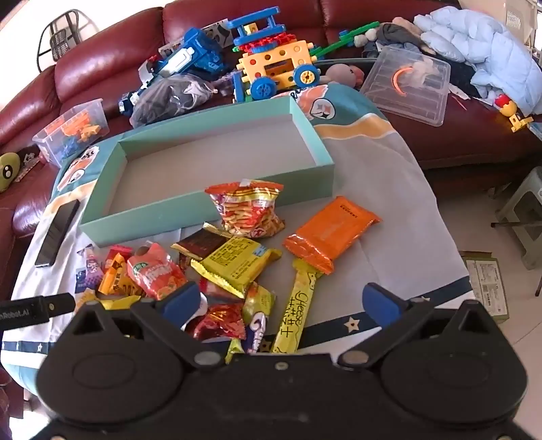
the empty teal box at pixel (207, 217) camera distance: 13.1 in
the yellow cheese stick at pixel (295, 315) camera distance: 9.1 in
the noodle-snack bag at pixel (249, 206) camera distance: 10.8 in
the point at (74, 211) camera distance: 15.4 in
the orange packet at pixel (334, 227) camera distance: 11.4 in
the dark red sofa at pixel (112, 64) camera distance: 31.9 in
